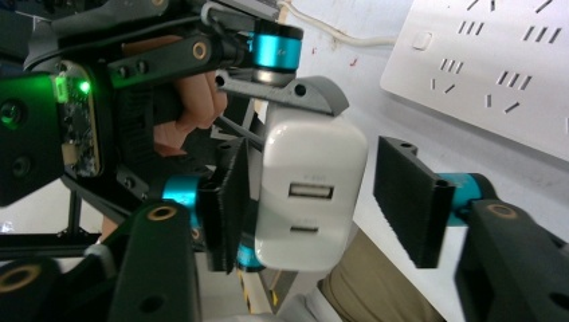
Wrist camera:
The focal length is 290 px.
Left or right: which way does the white plug adapter travel to reach the white power strip in this shot?
Answer: right
From the camera's point of view, does the white power strip need to move closer or farther to get to the white plug adapter?
Answer: closer
Which way, up or down in the image, would the white power strip have to slide to end up at the white plug adapter?
Answer: down
